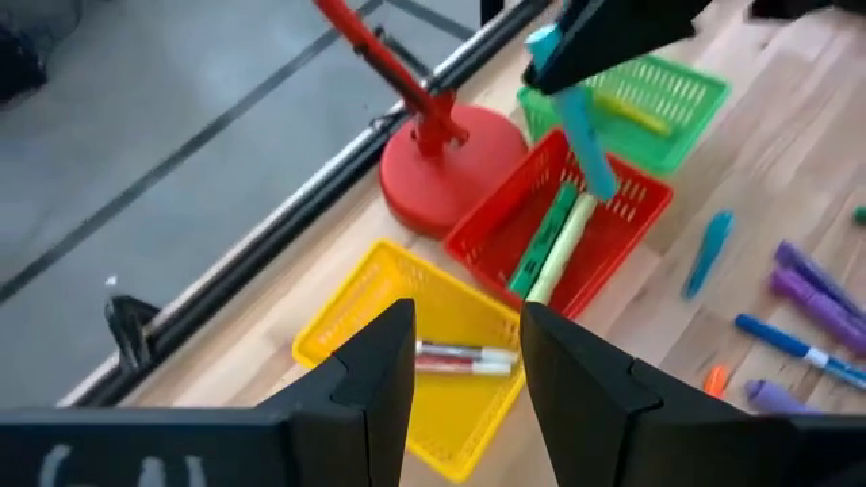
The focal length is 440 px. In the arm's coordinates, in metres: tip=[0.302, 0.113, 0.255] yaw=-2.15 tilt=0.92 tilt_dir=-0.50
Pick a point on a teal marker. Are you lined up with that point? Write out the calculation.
Teal marker: at (582, 122)
Spot straight below the gripper: (485, 445)
Error right in the image ~ 0.069 m
Error up in the image ~ 0.166 m
Image right, in the arm's axes = (cos(yaw), sin(yaw)) = (cos(-2.15), sin(-2.15)) = (-0.547, -0.837)
Image up, in the arm's axes = (-sin(yaw), cos(yaw)) = (0.837, -0.547)
Move = error right * image right + error up * image up = 0.069 * (-0.547, -0.837) + 0.166 * (0.837, -0.547) = (0.101, -0.149) m
Goal = tip + move = (0.302, 0.113) + (0.101, -0.149) = (0.403, -0.036) m
Distance to move = sqrt(0.101**2 + (-0.149)**2) = 0.180 m
Lined up (within 0.02 m)? 0.180 >= 0.02, so no
